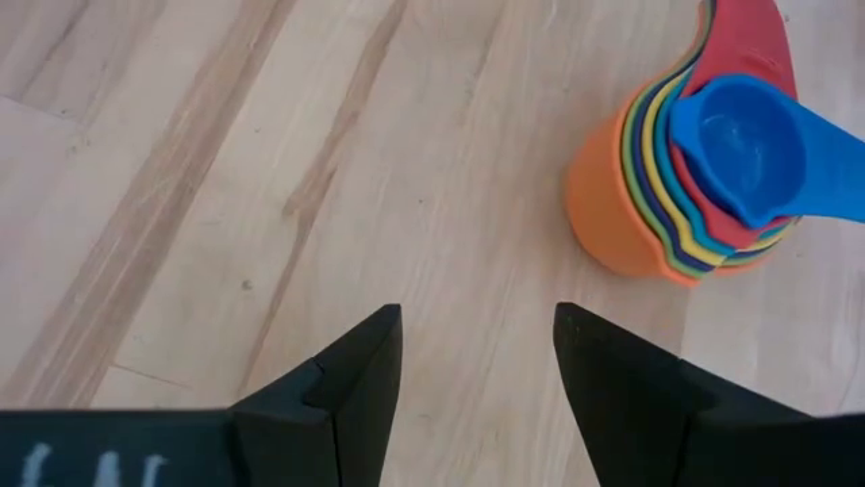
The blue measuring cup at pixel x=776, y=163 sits 15.3 cm from the camera.
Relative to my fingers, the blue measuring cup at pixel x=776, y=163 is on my right.
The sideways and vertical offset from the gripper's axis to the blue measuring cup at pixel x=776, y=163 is 11.1 cm right and 3.0 cm up.
